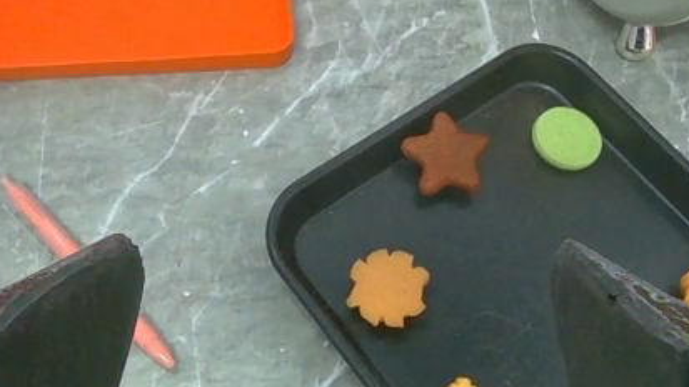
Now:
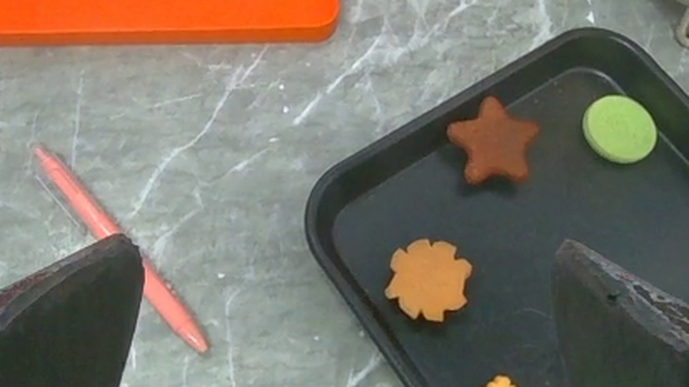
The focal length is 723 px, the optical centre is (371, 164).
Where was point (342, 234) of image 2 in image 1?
[304, 248]
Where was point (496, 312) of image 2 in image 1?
[455, 317]
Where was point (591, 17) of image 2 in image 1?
[536, 34]
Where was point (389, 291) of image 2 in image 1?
[350, 300]
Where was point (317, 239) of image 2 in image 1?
[279, 254]
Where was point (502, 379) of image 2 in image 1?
[463, 380]
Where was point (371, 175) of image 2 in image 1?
[329, 191]
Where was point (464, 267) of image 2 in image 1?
[422, 275]
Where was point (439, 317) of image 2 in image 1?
[400, 324]
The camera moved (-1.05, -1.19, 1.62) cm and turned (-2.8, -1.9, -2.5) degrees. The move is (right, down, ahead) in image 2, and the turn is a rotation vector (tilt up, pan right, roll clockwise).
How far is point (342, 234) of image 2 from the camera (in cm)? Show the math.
In image 1: (304, 248)
Lens distortion: small
Without the rotation = (304, 248) rotated by (2.8, 1.9, 2.5) degrees = (326, 210)
Disparity in y = 210 - 234 = -24 px
Pixels from centre = 210 - 164 = 46 px
Depth = (focal length * move down - pixels from centre * move ahead) / disparity = (723 * (-1.19) - 46 * 1.62) / (-24) = (-860.37 - 74.52) / (-24) = -934.89 / (-24) = 39.0 cm
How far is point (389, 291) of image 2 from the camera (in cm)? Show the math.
In image 1: (350, 300)
Lens distortion: small
Without the rotation = (350, 300) rotated by (2.8, 1.9, 2.5) degrees = (369, 263)
Disparity in y = 263 - 291 = -28 px
Pixels from centre = 263 - 164 = 99 px
Depth = (focal length * move down - pixels from centre * move ahead) / disparity = (723 * (-1.19) - 99 * 1.62) / (-28) = (-860.37 - 160.38) / (-28) = -1020.75 / (-28) = 36.5 cm
